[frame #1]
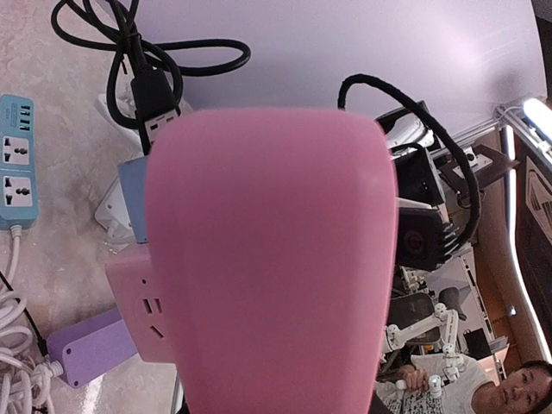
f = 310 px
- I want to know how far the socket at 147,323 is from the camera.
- around 4.8 inches
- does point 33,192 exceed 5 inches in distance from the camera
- yes
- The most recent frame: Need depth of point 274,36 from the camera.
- around 24.5 inches
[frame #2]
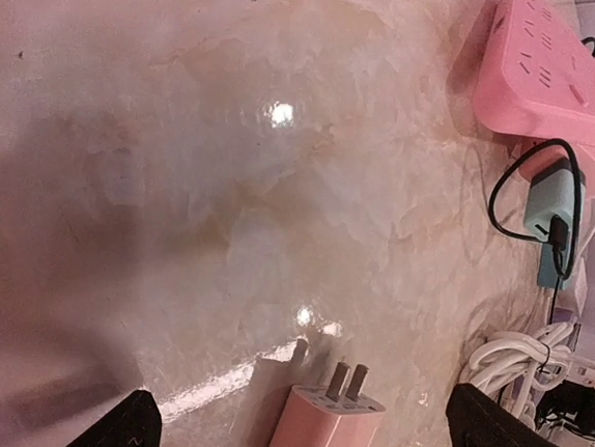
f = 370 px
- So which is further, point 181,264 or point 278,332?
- point 278,332
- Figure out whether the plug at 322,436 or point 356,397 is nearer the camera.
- the plug at 322,436
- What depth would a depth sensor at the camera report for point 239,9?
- around 4.2 inches
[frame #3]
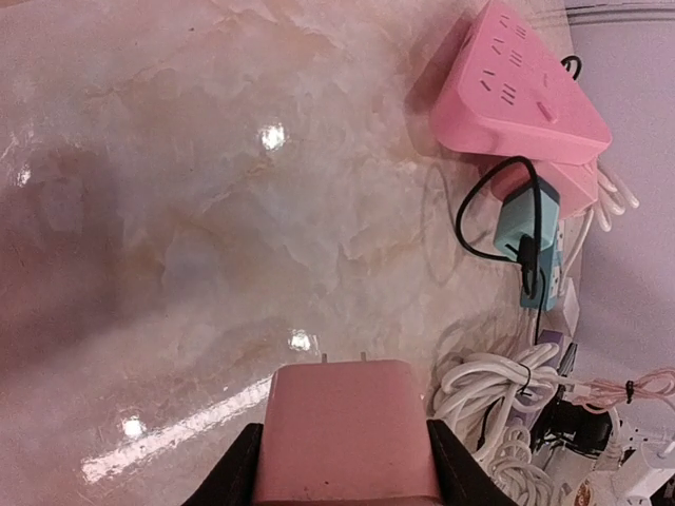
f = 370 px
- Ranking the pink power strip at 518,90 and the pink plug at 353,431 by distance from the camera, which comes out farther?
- the pink power strip
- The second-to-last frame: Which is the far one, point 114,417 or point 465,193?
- point 465,193
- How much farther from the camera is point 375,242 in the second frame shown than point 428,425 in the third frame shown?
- 2.7 inches
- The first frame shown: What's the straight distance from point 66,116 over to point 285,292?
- around 18.0 inches
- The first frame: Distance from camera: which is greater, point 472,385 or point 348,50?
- point 472,385
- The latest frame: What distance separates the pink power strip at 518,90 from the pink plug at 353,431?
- around 7.5 inches
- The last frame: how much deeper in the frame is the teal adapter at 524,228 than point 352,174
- around 1.5 inches
